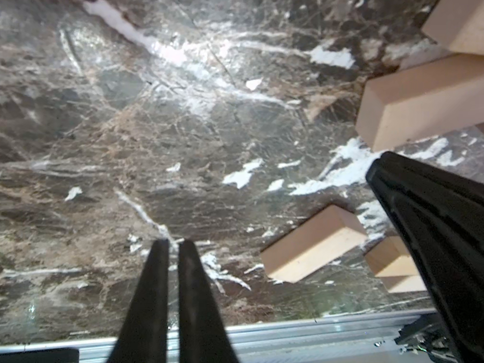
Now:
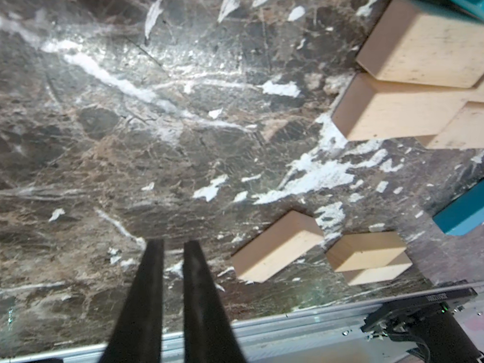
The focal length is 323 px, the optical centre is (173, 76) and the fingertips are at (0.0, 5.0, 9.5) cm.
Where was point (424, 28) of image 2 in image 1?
out of view
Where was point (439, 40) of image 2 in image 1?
out of view
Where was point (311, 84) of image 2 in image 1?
[368, 53]
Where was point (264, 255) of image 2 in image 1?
[297, 253]
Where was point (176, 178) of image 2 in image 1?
[205, 160]
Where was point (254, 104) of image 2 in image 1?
[299, 75]
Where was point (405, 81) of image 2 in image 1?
out of view
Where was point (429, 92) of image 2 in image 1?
out of view
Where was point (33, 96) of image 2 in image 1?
[48, 52]
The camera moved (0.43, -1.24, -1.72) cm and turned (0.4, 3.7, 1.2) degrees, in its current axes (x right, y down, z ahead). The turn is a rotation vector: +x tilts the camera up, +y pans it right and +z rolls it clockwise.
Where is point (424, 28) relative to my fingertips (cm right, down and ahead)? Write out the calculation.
Same point in image 1: out of view, so can't triangulate
Depth ≈ 12.2 cm
Right of the camera = (x − centre x) × depth / focal length = (424 − 173) × 12.2 / 323 = 9.5 cm
Down from the camera = (y − centre y) × depth / focal length = (28 − 76) × 12.2 / 323 = -1.8 cm
Offset = (right, down, depth) − fingertips = (9.5, -1.8, 12.2) − (0.0, 5.0, 9.5) = (9.5, -6.8, 2.7) cm
If I closed now, would that point be between the fingertips? no
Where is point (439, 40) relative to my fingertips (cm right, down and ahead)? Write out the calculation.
Same point in image 1: out of view, so can't triangulate
Depth ≈ 12.6 cm
Right of the camera = (x − centre x) × depth / focal length = (439 − 173) × 12.6 / 323 = 10.4 cm
Down from the camera = (y − centre y) × depth / focal length = (40 − 76) × 12.6 / 323 = -1.4 cm
Offset = (right, down, depth) − fingertips = (10.4, -1.4, 12.6) − (0.0, 5.0, 9.5) = (10.4, -6.4, 3.1) cm
If I closed now, would that point be between the fingertips? no
